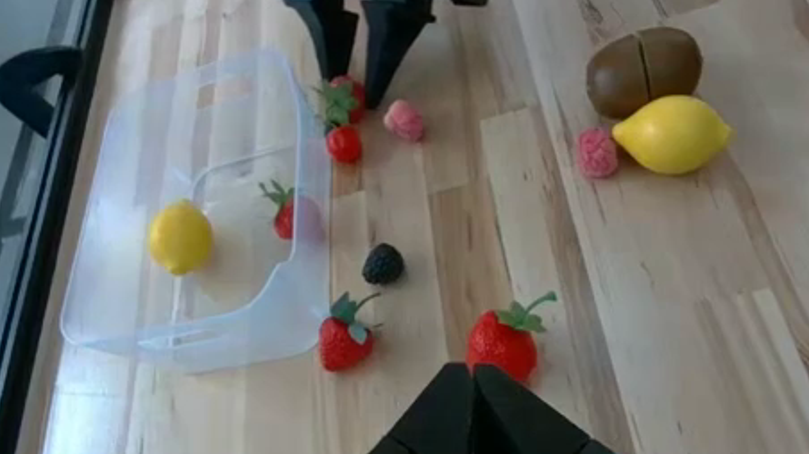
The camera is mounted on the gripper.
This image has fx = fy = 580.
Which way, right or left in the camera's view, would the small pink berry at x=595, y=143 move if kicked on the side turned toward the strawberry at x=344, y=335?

right

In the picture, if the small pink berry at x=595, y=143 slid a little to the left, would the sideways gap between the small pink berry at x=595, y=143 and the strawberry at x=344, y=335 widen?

no

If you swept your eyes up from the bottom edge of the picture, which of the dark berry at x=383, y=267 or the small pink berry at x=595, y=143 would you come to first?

the dark berry

